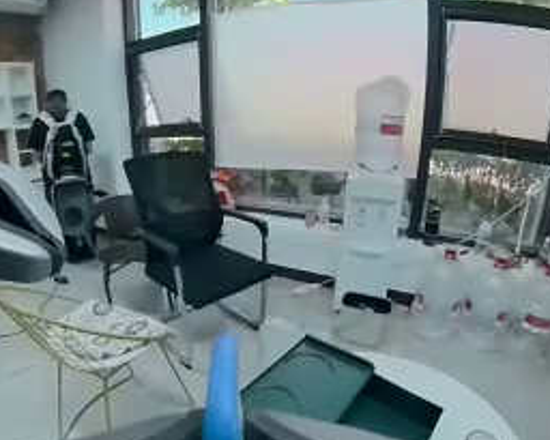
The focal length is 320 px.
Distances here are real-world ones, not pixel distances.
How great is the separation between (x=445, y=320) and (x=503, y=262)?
0.48 m

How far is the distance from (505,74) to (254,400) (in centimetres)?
259.2

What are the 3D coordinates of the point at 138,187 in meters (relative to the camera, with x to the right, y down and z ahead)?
(-0.694, -0.174, 1.560)

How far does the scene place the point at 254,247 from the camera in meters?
2.43

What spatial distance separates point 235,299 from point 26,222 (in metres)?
2.12

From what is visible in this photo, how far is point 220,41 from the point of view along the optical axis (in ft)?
8.77

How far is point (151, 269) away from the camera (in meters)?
1.60

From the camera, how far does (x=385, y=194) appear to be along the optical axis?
1837mm

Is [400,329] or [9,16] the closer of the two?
[400,329]

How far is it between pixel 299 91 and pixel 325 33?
49.5 cm

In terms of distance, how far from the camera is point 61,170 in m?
2.38

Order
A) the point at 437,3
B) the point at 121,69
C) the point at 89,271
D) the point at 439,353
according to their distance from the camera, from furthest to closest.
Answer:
the point at 121,69 > the point at 89,271 > the point at 437,3 > the point at 439,353

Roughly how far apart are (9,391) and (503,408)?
8.188 ft

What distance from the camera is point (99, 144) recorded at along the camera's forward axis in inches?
118.41

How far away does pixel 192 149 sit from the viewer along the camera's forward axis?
3068 millimetres

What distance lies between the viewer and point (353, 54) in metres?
2.33

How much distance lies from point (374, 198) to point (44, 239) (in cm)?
185.3

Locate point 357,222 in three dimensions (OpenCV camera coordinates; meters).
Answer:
(0.496, 0.010, 1.937)

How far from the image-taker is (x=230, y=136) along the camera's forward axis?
113.06 inches

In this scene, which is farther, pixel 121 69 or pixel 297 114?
pixel 121 69

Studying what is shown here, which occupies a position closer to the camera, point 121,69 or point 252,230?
point 252,230

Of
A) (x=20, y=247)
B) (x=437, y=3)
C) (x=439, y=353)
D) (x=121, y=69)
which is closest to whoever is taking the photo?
(x=20, y=247)

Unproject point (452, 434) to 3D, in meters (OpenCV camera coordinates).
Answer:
(0.319, 0.361, 0.467)
